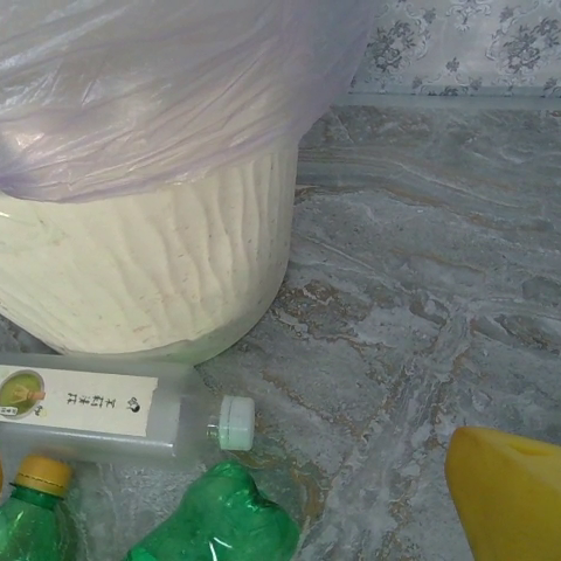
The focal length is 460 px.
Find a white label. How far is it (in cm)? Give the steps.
Pixel: (109, 403)
Endpoints: (50, 425), (55, 369)
Size in pixels = √((55 - 50)² + (425 - 369)²) = 56 px
True size ≈ 3.2 cm
Depth = focal length · true size / size in pixels = 460 · 3.2 / 56 = 26.3 cm
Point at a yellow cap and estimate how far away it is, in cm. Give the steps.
Pixel: (42, 473)
Endpoints: (20, 467), (68, 482)
Size in pixels = √((68 - 20)² + (482 - 467)²) = 50 px
True size ≈ 2.8 cm
Depth = focal length · true size / size in pixels = 460 · 2.8 / 50 = 25.8 cm
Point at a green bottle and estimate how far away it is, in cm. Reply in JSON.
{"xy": [223, 520], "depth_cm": 22.0}
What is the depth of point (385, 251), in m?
0.35
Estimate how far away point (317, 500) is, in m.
0.27
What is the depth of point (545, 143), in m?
0.38
